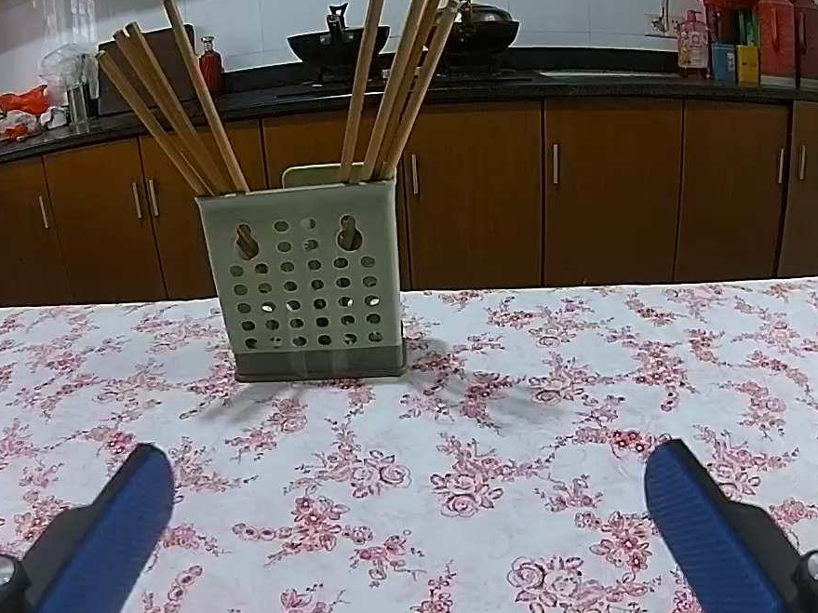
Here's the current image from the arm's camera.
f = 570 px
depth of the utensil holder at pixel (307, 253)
Around 366 mm

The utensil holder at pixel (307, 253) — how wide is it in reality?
Around 126 mm

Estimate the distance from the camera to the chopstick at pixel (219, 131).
Around 322 mm

